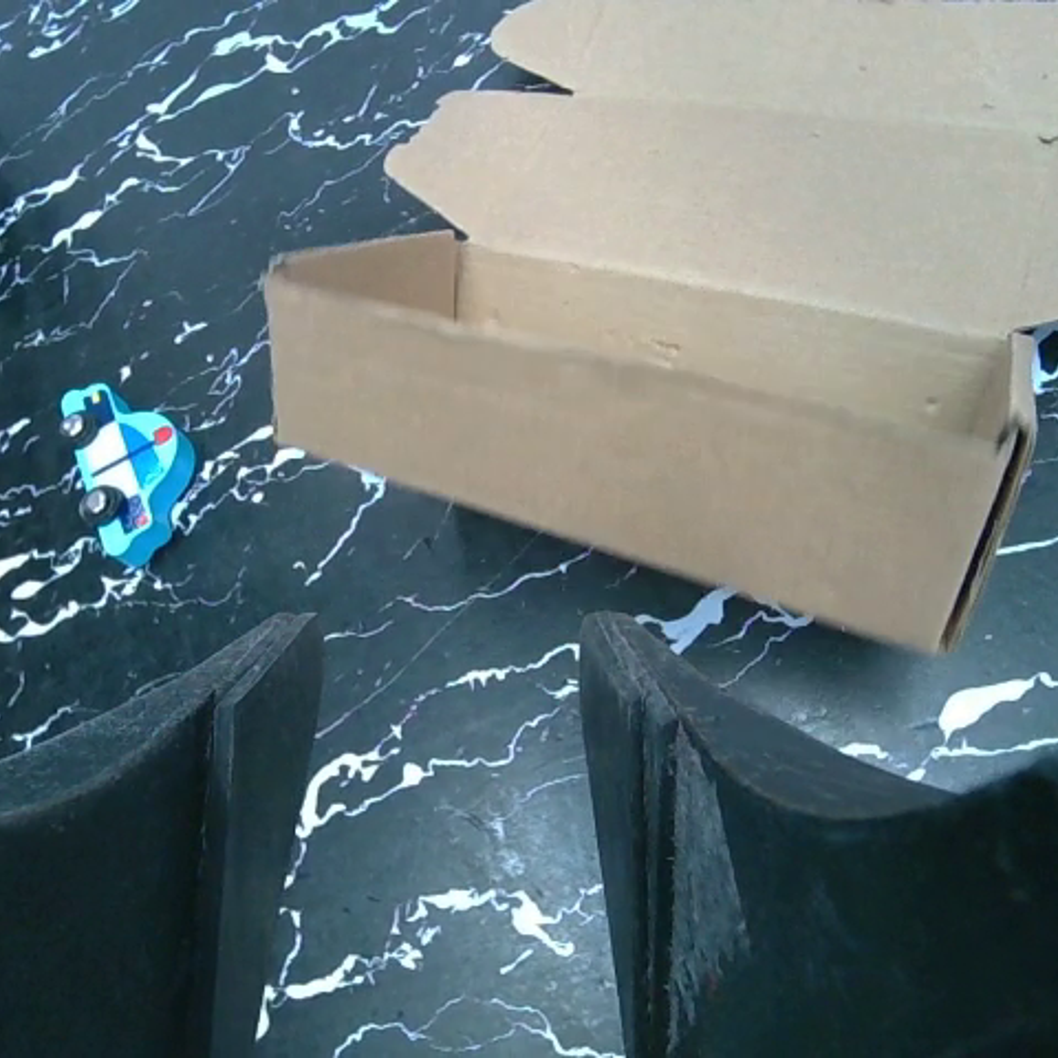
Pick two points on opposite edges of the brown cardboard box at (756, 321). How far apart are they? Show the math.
Actual size ≈ 20.4 cm
Opposite edges: (269, 314), (1023, 326)
Apparent size = √((1023 − 269)² + (326 − 314)²) = 754 px
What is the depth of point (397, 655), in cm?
29.2
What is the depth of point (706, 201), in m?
0.292
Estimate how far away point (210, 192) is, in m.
0.391
